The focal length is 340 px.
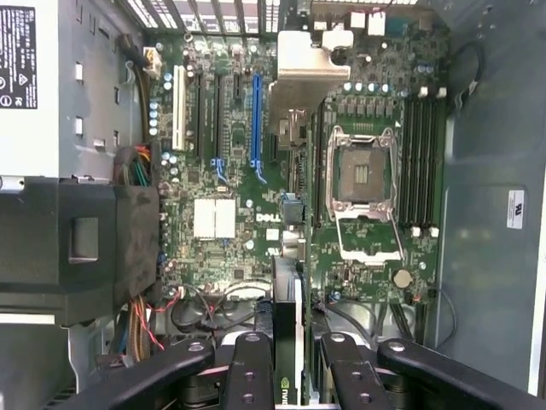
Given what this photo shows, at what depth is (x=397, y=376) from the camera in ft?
0.311

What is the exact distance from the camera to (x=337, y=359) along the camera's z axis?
93 millimetres

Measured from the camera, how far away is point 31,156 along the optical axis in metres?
0.217

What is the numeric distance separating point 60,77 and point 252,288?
0.855 ft

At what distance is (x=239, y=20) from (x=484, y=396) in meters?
0.346

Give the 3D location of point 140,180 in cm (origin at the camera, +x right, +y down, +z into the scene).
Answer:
(-13.1, -2.8, 33.3)

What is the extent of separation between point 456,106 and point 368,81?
95mm

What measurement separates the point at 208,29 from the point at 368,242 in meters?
0.283

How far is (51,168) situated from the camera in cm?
21.8

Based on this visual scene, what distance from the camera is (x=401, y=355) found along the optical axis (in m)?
0.095

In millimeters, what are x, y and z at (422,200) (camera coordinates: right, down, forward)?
(165, -9, 367)

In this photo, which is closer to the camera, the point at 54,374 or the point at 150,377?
the point at 150,377

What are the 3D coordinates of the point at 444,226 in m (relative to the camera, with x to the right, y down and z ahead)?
(0.188, 0.019, 0.363)

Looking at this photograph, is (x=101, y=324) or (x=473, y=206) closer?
(x=101, y=324)

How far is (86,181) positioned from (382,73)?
1.009 ft

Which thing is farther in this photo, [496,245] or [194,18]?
[194,18]

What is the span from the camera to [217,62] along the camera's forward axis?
14.03 inches

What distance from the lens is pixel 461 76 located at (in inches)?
13.32

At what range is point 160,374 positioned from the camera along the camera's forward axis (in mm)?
84

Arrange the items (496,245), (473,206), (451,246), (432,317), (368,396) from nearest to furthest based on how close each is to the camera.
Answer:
1. (368,396)
2. (496,245)
3. (473,206)
4. (451,246)
5. (432,317)

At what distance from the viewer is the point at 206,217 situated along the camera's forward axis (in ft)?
1.178

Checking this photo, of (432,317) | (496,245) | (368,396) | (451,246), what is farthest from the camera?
(432,317)
